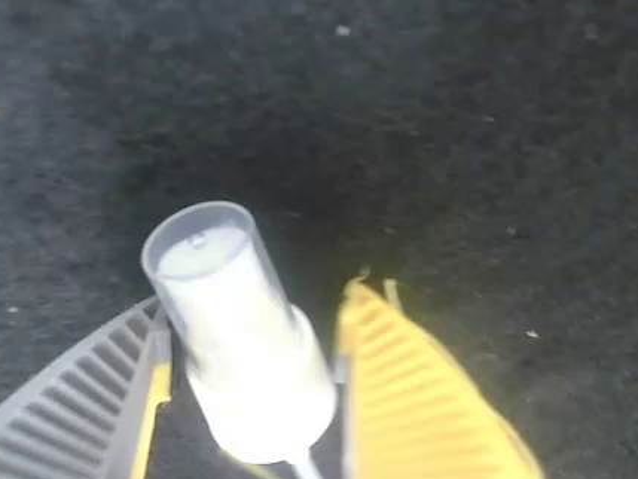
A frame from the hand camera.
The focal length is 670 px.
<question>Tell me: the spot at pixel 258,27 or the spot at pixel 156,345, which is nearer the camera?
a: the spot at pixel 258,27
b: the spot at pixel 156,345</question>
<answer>a</answer>
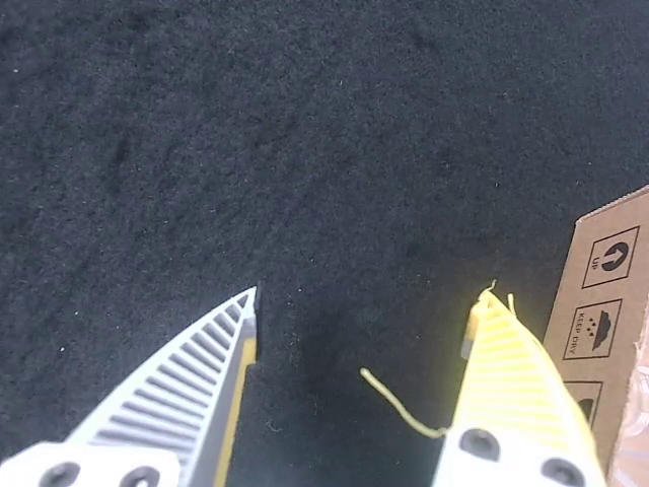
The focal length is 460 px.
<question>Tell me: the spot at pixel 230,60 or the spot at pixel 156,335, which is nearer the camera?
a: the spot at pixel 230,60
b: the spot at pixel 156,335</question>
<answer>b</answer>
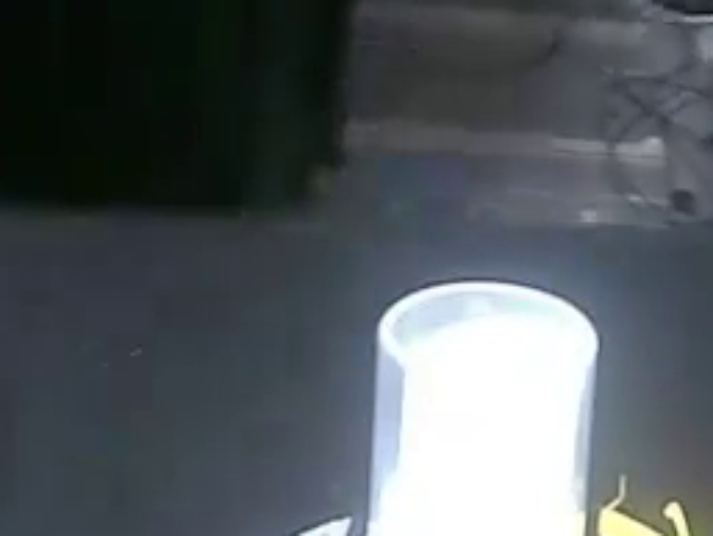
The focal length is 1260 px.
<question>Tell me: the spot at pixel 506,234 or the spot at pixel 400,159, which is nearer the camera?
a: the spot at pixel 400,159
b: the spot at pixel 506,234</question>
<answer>b</answer>
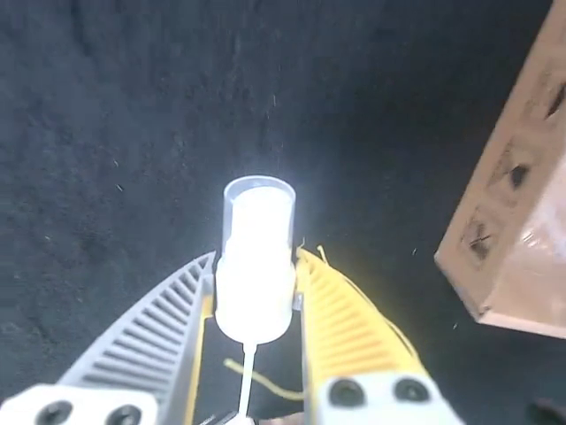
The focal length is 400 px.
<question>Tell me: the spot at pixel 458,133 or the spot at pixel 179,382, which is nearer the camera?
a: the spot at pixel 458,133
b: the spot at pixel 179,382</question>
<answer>b</answer>
